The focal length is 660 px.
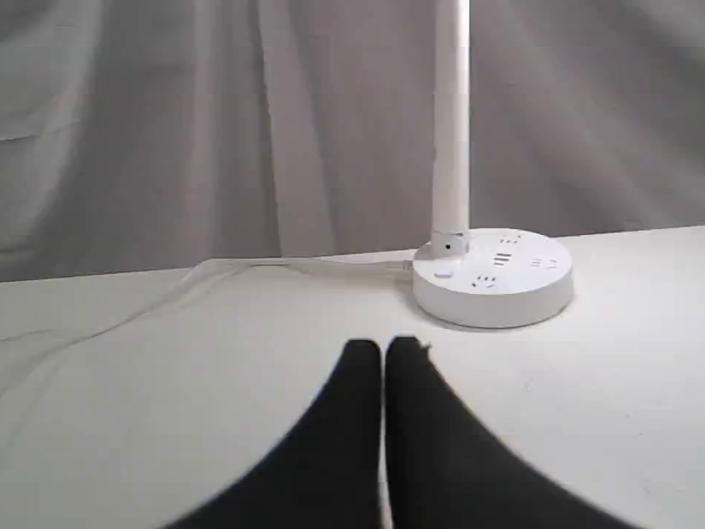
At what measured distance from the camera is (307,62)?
1.36m

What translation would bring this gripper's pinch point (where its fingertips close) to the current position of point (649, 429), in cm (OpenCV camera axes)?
(18.6, 8.4, 30.8)

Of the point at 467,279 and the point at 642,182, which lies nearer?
the point at 467,279

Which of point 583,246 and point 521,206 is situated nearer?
point 583,246

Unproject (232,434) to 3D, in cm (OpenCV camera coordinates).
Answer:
(-8.3, 11.8, 47.2)

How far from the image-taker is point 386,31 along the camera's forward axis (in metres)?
1.33

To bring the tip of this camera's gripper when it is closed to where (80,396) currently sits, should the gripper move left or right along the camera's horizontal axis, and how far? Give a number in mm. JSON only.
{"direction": "left", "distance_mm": 218}

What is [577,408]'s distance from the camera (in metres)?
0.46

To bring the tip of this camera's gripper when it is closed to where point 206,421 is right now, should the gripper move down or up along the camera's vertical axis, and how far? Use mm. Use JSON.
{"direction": "down", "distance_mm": 90}

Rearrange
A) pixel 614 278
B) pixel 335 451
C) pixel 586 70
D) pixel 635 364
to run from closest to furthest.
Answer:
pixel 335 451, pixel 635 364, pixel 614 278, pixel 586 70

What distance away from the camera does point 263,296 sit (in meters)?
0.66

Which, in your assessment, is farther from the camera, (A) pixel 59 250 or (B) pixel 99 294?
(A) pixel 59 250

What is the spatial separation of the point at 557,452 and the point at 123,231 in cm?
128.2

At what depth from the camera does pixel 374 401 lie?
0.306 ft

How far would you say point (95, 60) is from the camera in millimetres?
1384

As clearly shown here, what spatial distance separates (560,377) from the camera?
49.0 centimetres

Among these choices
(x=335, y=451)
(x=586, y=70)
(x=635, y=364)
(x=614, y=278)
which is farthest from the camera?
(x=586, y=70)

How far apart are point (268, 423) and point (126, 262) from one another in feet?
3.82

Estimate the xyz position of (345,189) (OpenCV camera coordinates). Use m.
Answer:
(-0.015, -0.165, 1.442)

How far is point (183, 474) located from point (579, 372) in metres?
0.29

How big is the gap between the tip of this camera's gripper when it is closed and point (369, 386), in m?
0.03

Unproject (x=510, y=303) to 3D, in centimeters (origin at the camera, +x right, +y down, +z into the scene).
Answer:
(13.1, 3.2, 54.8)

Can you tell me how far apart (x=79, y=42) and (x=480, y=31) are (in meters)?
0.84

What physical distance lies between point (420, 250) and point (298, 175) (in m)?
0.83

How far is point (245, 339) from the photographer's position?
58.5cm

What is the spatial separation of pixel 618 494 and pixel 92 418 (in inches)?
14.38

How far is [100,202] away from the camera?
1.49 m
